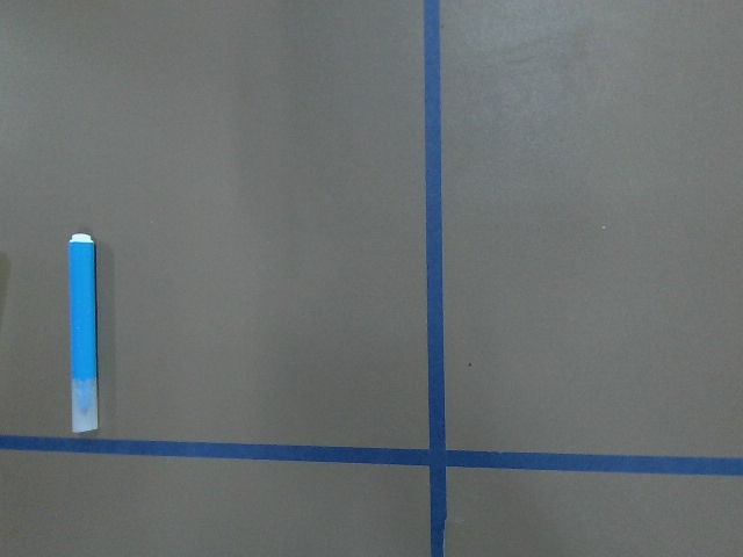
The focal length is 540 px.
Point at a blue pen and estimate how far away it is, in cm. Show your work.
Pixel: (81, 337)
Edge pixels: (81, 233), (86, 432)
Span in pixels = sqrt((86 - 81)^2 + (432 - 233)^2) = 199 px
True span: about 13.6 cm
Distance from the camera = focal length * true span / span in pixels = 540 * 13.6 / 199 = 36.9 cm
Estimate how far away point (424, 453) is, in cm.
33.3
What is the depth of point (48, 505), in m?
0.372
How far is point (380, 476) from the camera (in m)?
0.337
